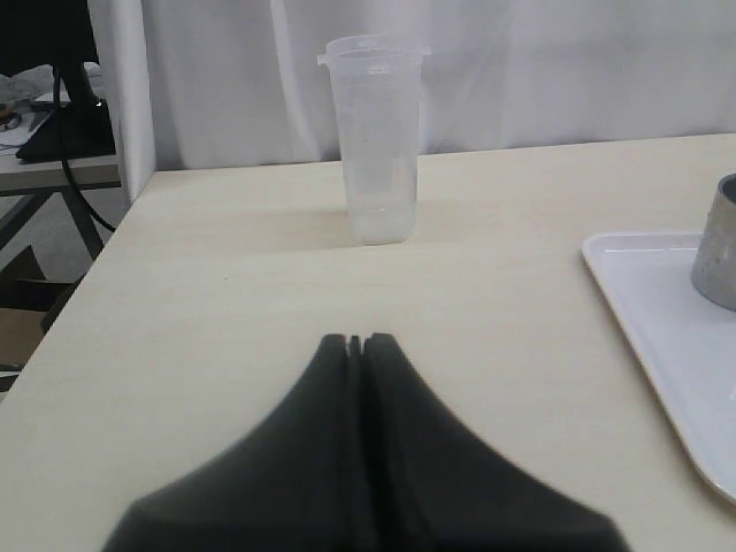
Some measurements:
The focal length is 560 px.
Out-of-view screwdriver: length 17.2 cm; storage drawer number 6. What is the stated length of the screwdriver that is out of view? The stated length of the screwdriver is 17.2 cm.
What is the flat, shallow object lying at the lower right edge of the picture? It is a tray.
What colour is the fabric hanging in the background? The fabric is white.
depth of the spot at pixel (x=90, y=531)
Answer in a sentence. By my estimate, the spot at pixel (x=90, y=531) is 0.295 meters from the camera.
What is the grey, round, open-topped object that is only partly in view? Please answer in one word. Cup
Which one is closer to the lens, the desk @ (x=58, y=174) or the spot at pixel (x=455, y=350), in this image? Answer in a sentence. In this photo, of the desk @ (x=58, y=174) and the spot at pixel (x=455, y=350), the one closer to the camera is the spot at pixel (x=455, y=350).
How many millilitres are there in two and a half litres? 2,500 millilitres
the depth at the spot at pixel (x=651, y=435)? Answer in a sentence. The scene depth at the spot at pixel (x=651, y=435) is 0.323 meters.
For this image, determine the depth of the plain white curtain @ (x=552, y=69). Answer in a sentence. The range from the camera to the plain white curtain @ (x=552, y=69) is 0.642 meters.
